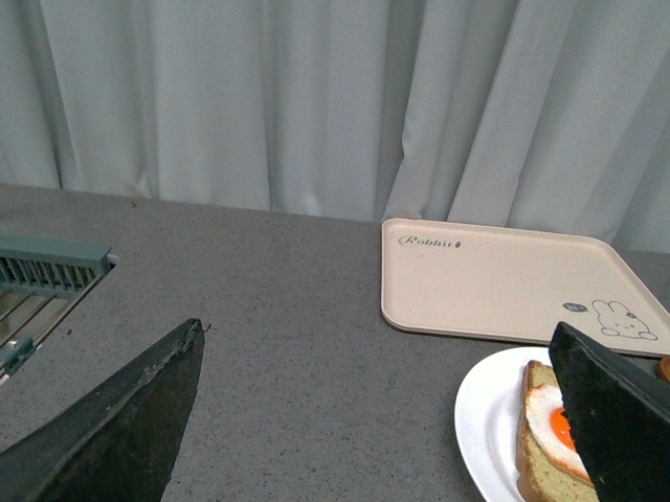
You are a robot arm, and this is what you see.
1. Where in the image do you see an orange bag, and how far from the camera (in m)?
not in the image
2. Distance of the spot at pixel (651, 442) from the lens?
around 0.070 m
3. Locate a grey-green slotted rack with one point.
(47, 272)
